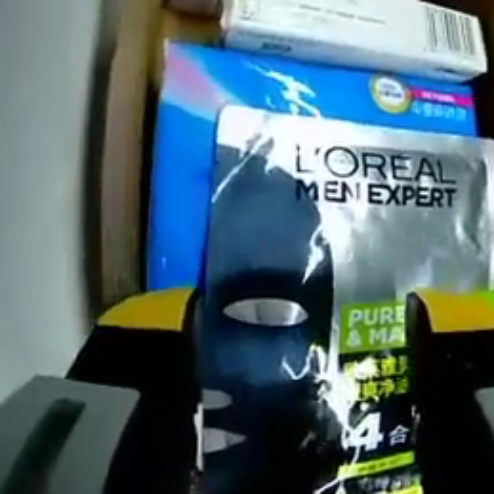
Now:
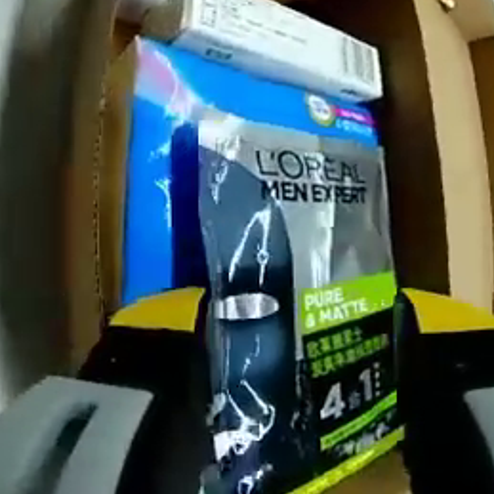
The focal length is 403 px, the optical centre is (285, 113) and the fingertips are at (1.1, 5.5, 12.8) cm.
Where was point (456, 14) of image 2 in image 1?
out of view
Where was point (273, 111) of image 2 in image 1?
[328, 102]
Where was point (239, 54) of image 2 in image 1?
[297, 44]
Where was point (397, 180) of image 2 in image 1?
out of view
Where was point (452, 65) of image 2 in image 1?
out of view
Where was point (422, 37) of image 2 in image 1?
out of view
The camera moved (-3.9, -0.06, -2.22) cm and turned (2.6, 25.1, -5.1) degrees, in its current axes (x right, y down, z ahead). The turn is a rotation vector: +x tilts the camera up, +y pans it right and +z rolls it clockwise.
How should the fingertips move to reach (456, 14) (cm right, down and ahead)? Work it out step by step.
Match in image 1: out of view, so can't triangulate
Depth by eye ≈ 29.6 cm
Right of the camera ≈ 13.8 cm
Down from the camera ≈ -7.9 cm
From the fingertips = (right, down, depth) − fingertips = (13.8, -7.9, 29.6) − (1.1, 5.5, 12.8) = (12.7, -13.4, 16.8) cm
Between the fingers? no
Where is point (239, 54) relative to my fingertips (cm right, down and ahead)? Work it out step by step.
Match in image 1: (297, 44)
Lens distortion: small
With the camera's turn undone = (297, 44) rotated by (-2.6, -25.1, 5.1) degrees = (118, 51)
Parallax in x = 118 − 239 = -121 px
Pixels from centre = 118 − 285 = -167 px
Depth = (focal length × move right − pixels from centre × move ahead) ÷ parallax = (403 × (-3.9) − (-167) × (-2.22)) ÷ (-121) = (-1571.7 − 370.74) ÷ (-121) = -1942.44 ÷ (-121) = 16.1 cm
Right of the camera = (x − centre x) × depth ÷ focal length = (239 − 285) × 16.1 ÷ 403 = -1.8 cm
Down from the camera = (y − centre y) × depth ÷ focal length = (54 − 113) × 16.1 ÷ 403 = -2.4 cm
From the fingertips = (right, down, depth) − fingertips = (-1.8, -2.4, 16.1) − (1.1, 5.5, 12.8) = (-2.9, -7.9, 3.3) cm
Between the fingers? no
